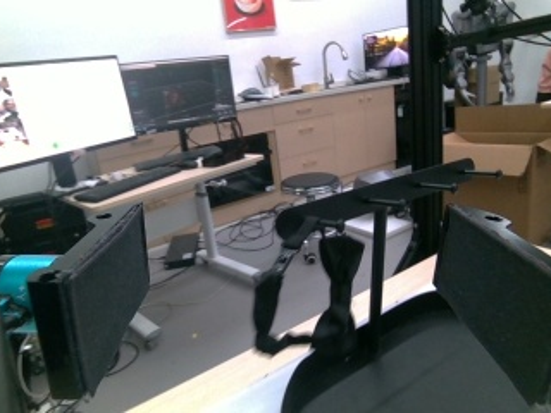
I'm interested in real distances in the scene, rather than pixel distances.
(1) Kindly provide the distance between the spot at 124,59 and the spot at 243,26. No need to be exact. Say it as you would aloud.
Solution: three feet
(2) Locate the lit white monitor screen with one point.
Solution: 47,107
